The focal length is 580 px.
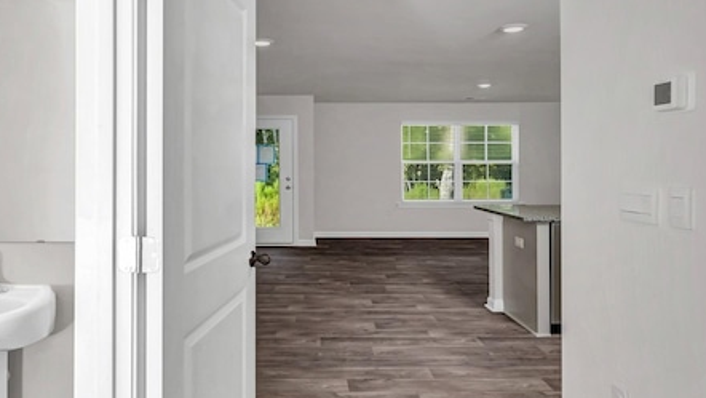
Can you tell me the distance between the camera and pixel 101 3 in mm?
1256

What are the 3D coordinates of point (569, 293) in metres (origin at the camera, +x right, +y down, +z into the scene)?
(0.82, 0.36, 2.33)

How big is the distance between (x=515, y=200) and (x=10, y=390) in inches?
339

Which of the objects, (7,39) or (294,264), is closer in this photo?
(7,39)

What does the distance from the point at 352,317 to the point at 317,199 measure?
15.6 ft

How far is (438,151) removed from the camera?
9.44m

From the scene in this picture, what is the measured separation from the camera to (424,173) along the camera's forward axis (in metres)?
9.44

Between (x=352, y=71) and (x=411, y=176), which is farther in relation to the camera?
(x=411, y=176)

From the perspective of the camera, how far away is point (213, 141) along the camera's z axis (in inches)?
65.1

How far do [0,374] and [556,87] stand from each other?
7.46 metres

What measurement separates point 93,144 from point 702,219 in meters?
1.53

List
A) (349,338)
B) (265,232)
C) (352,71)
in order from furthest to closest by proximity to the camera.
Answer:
(265,232) > (352,71) > (349,338)

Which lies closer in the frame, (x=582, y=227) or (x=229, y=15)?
(x=229, y=15)

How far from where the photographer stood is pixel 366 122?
9141 millimetres

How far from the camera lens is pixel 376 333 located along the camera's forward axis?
4.10 meters

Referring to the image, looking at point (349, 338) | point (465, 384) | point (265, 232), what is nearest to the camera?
point (465, 384)

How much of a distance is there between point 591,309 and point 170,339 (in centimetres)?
151

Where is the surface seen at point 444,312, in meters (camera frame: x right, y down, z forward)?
(0.71, 0.89, 4.71)

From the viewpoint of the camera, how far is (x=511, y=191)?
9595 mm

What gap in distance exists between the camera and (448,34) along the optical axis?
187 inches

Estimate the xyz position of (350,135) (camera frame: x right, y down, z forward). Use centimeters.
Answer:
(-5, -101, 911)

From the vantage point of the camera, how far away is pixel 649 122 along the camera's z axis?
70.6 inches

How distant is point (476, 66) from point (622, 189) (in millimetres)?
4580
